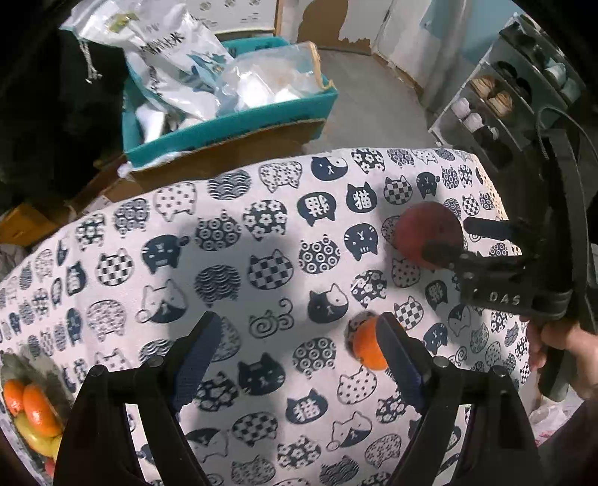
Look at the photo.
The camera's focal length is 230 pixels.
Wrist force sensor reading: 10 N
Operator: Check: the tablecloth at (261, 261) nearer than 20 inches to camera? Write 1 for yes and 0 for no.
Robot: 1
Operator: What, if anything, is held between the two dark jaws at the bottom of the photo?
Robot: Nothing
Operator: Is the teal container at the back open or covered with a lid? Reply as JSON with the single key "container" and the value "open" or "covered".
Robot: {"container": "open"}
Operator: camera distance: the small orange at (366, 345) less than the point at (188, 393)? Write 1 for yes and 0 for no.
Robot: 0
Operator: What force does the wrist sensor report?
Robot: The wrist sensor reports a force of 10 N.
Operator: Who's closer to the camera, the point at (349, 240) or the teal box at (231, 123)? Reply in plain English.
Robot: The nearer one is the point at (349, 240).
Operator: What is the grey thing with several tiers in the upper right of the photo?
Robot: It is a rack with shoes on it.
